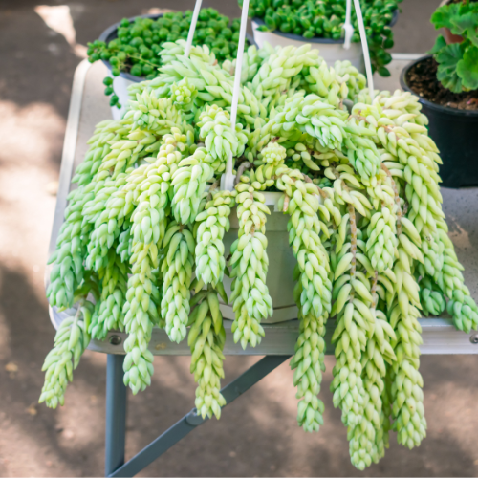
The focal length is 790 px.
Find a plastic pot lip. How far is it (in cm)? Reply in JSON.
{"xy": [114, 29], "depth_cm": 91.6}
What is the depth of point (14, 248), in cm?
133.5
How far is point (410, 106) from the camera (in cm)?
67.9
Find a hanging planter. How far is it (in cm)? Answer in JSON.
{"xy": [153, 45], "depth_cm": 85.6}
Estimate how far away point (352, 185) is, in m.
0.652
